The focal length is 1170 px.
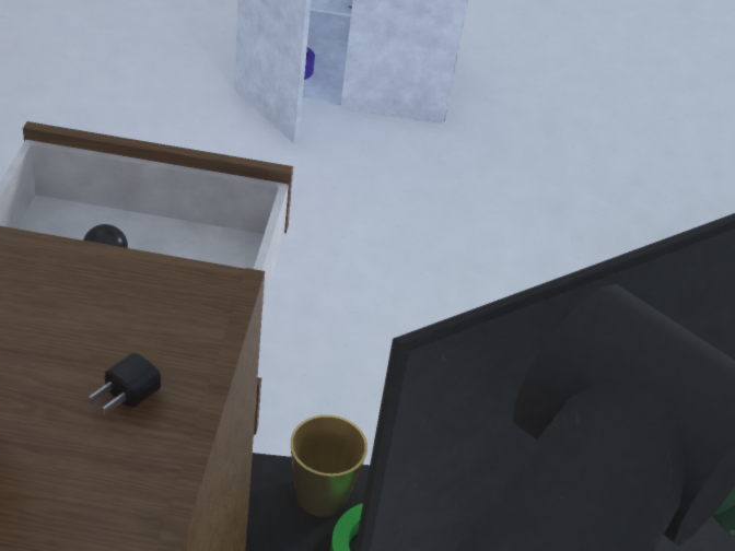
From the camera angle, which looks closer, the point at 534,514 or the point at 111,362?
the point at 534,514

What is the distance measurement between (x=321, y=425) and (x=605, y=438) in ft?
2.29

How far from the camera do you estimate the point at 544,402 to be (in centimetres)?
68.5

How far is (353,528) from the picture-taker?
126.3 cm

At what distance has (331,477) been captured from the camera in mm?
1224

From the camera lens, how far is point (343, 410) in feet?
7.62

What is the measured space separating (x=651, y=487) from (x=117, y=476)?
313 mm

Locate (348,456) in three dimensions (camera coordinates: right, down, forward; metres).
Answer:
(-0.021, 0.201, 1.299)

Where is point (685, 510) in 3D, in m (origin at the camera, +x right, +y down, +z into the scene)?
(0.173, 0.128, 0.641)

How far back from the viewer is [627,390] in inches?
25.61

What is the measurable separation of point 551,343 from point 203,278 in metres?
0.28

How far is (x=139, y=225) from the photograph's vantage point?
3.794 feet

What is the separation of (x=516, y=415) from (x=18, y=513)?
0.987 feet

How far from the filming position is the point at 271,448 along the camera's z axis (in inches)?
87.88

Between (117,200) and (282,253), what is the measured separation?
148.4 cm

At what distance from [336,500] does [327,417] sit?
0.09m

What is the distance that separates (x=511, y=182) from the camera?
9.640 feet

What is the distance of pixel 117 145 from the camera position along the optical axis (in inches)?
44.43

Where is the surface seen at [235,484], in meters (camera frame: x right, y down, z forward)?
(-0.102, 0.163, 0.905)
